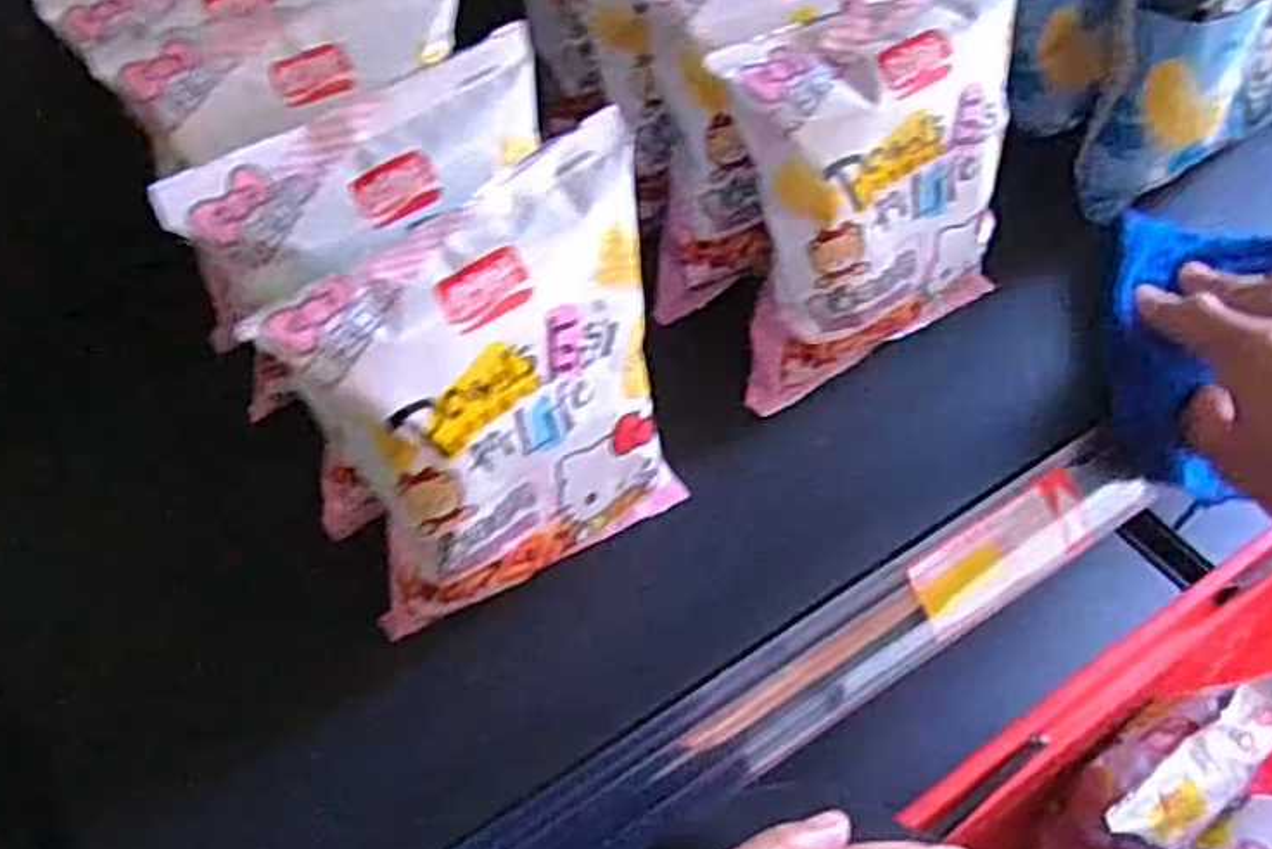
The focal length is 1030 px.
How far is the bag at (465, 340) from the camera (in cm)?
38.0
